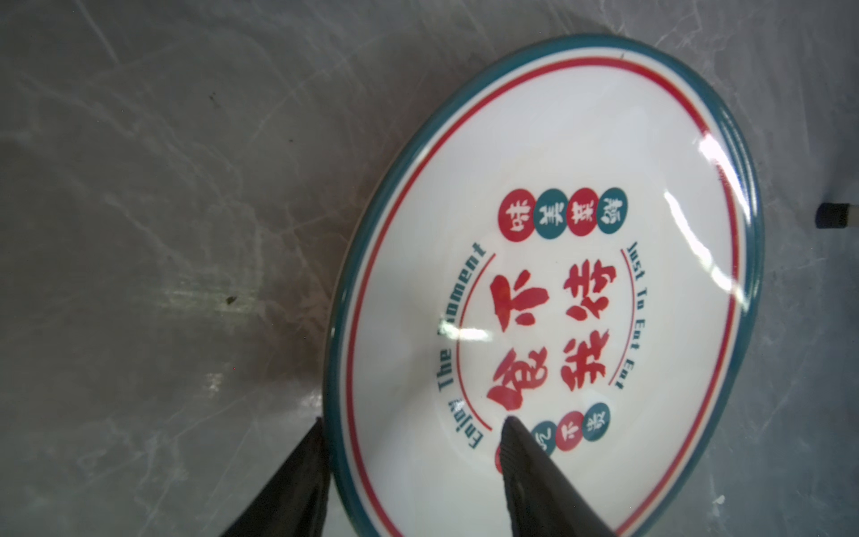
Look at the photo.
am I lined up on the plate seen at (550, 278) to within 3.1 cm
Reply YES or NO.
NO
Along the approach vector, what's the offset from the TCP to the plate? [centimetres]
4.8
